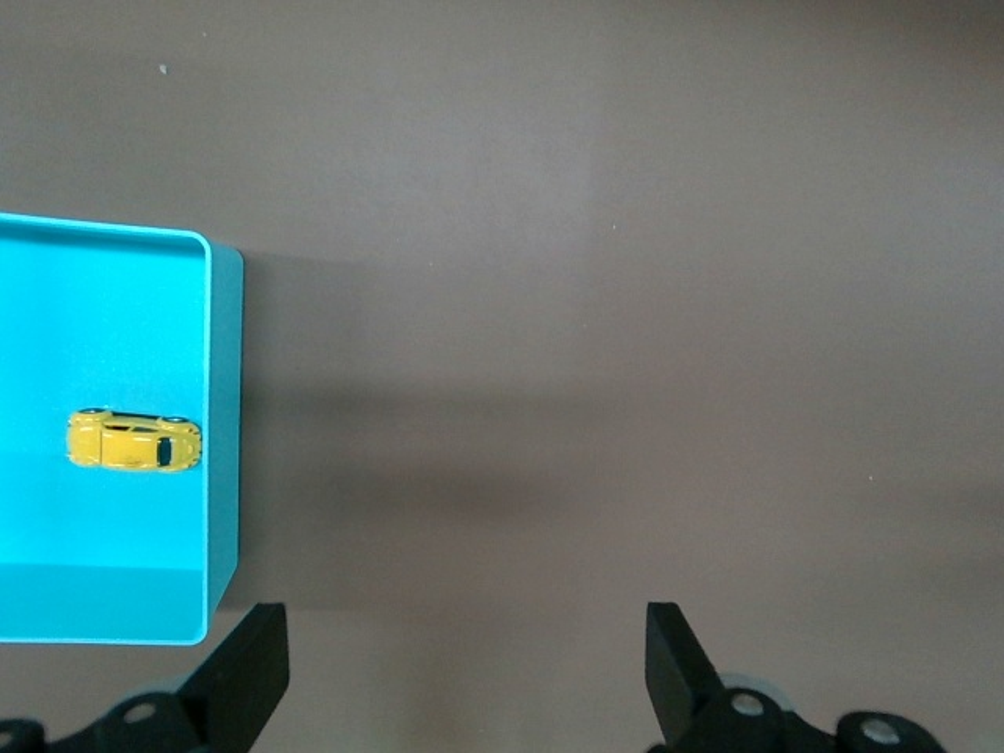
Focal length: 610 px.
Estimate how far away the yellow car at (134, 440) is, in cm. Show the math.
Physical size ≈ 4.7 cm
Edges: (131, 469), (137, 414)
Size in the image = √((137 - 131)² + (469 - 414)²) = 55 px
Depth = focal length × physical size / size in the image = 610 × 4.7 / 55 = 52.1 cm
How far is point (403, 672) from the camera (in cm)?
61.8
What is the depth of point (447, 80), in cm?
50.9
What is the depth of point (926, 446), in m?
0.623
